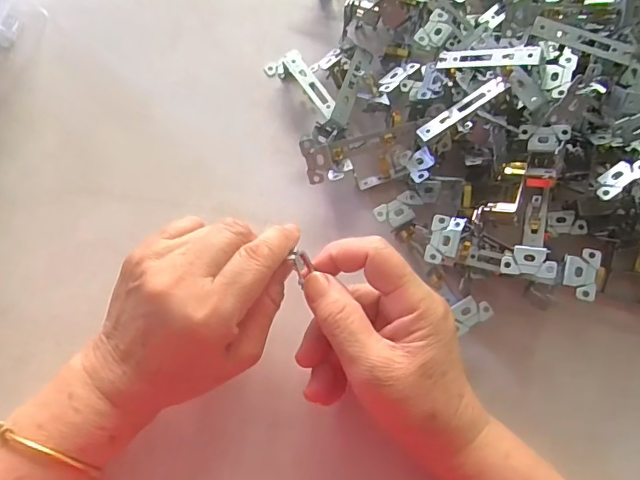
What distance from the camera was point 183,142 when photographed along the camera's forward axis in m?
0.389

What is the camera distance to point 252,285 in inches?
10.51

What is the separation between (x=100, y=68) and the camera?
409 millimetres

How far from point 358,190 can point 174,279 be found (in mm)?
165

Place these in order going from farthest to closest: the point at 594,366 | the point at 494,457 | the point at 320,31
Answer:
the point at 320,31
the point at 594,366
the point at 494,457

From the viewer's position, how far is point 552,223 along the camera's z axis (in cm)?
33.4

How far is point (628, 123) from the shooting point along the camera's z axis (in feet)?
0.942

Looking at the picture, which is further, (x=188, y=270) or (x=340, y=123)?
(x=340, y=123)

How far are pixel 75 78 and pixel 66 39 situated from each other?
41 millimetres

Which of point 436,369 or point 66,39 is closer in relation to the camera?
point 436,369

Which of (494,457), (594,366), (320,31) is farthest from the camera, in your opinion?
(320,31)

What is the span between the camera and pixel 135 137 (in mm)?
389

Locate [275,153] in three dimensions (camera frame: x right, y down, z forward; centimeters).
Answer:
(-3.5, -6.9, 38.4)

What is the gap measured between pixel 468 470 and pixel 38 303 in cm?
30.7

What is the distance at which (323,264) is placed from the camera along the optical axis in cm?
27.9

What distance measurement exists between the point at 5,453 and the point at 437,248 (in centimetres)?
26.7

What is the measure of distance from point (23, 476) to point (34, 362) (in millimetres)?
98

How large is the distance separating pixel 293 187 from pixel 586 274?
21.5 centimetres

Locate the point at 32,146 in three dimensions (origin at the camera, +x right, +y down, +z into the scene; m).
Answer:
(-0.223, -0.073, 0.391)

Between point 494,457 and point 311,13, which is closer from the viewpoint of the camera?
point 494,457

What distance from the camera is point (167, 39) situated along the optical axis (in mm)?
416

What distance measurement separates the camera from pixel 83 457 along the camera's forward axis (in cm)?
27.1

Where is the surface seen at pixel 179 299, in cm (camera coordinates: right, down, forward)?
(-7.2, 3.1, 25.1)
